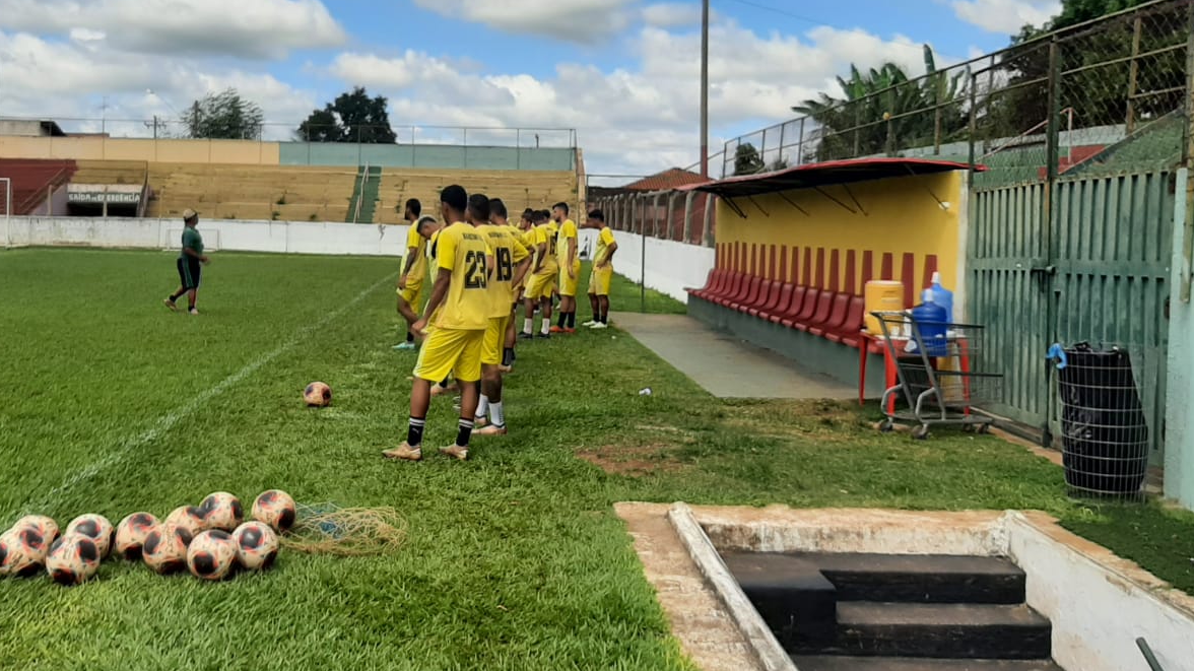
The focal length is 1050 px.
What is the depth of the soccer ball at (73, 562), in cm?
461.7
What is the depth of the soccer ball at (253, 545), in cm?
476.2
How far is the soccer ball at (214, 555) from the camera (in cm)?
464.5
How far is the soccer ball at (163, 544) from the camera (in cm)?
471.1
